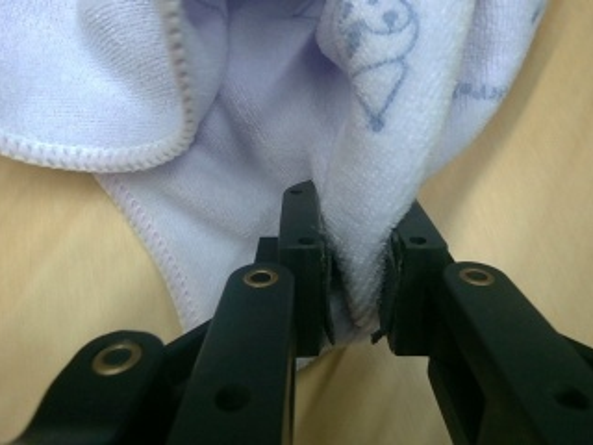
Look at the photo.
How far away from the viewer does the cloth seen at x=238, y=112 sit? Answer in a sentence.
Answer:
It's about 11.8 centimetres away.
Estimate the distance from the camera to point x=12, y=280. Tell me briefly.
Answer:
Approximately 11.2 centimetres.
How far is it from point x=189, y=227 over to the cloth seen at x=238, y=112? Tell me briefly.
Answer:
approx 3.7 centimetres
Which sits in front relative to the camera, point x=428, y=340 or point x=165, y=112? Answer in a sentence.
Answer:
The nearer one is point x=428, y=340.
Tell me the distance from the viewpoint to point x=308, y=115. Tell me briefly.
Answer:
Looks like 11.6 centimetres.
How far back from the lens is point x=189, y=227? Tell me briefly.
Answer:
Around 10.7 centimetres.
distance camera point x=25, y=330
Tell me briefly.
Answer:
Maybe 10.8 centimetres.
